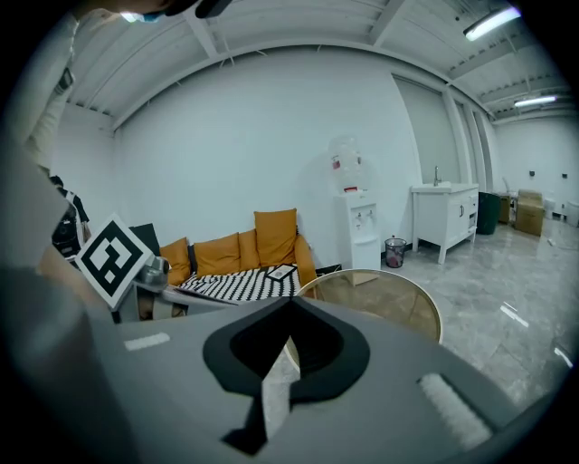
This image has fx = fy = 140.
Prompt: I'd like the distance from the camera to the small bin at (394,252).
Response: Looks like 1.176 metres.

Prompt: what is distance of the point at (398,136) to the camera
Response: Somewhere near 1.091 metres.

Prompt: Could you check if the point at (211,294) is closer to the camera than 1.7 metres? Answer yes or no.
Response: Yes

